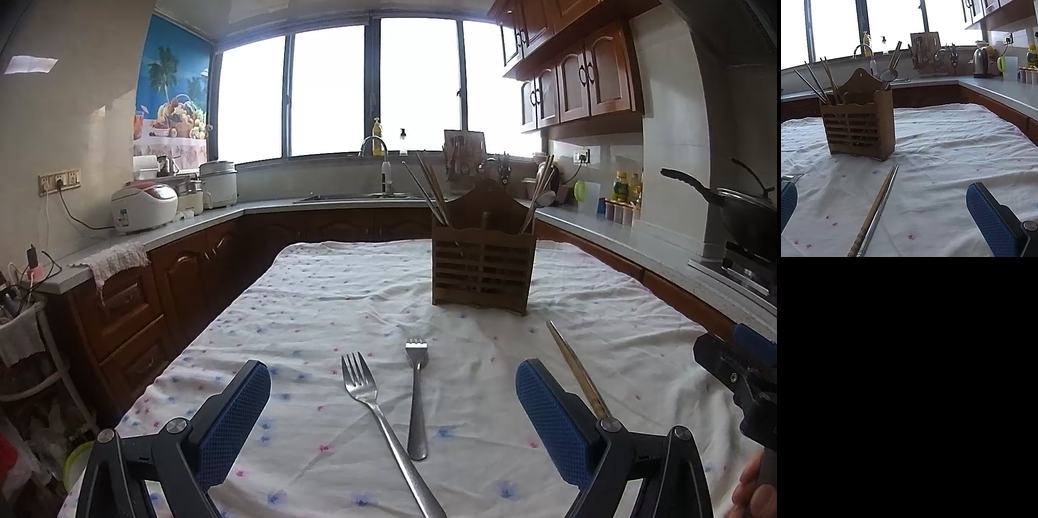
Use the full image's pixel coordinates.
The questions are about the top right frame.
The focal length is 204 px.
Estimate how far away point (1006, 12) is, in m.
1.011
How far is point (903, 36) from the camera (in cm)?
204.1
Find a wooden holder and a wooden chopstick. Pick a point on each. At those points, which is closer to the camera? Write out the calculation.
Wooden holder: at (860, 128), depth ≈ 41.1 cm
Wooden chopstick: at (868, 222), depth ≈ 23.2 cm
Comparison: 23.2 < 41.1
Closer to the camera: wooden chopstick
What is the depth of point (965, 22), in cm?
172.2
